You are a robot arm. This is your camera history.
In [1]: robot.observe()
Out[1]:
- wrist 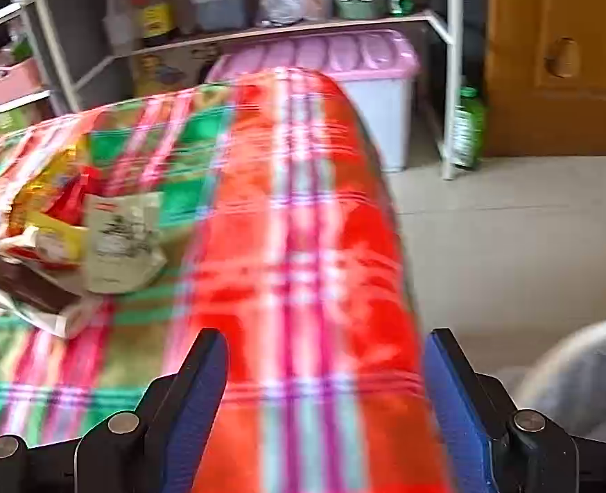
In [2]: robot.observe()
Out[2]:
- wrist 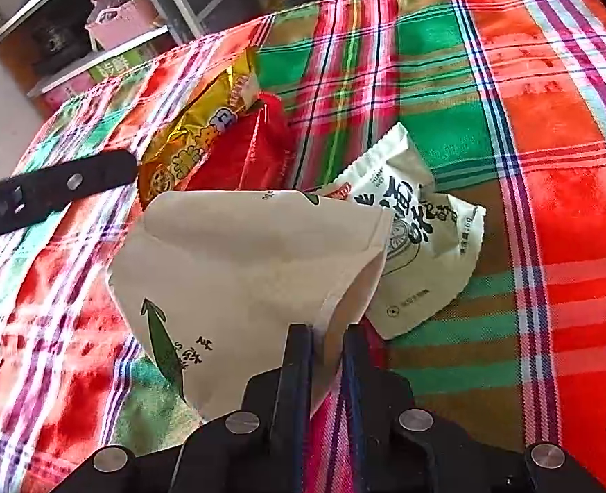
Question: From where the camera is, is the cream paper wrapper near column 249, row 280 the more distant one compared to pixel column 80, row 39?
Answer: No

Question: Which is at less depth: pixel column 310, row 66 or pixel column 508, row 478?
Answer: Pixel column 508, row 478, I think.

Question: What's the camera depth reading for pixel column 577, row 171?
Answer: About 14.2 centimetres.

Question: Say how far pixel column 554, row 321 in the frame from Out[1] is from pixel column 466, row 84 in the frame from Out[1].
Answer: They're about 70.9 centimetres apart.

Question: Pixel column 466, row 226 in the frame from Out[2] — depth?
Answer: It's roughly 13.8 centimetres from the lens.

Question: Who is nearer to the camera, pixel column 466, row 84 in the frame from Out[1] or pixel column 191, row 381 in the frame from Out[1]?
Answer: Pixel column 191, row 381 in the frame from Out[1] is closer to the camera.

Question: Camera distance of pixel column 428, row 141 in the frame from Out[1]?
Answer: The depth is 126.5 centimetres.

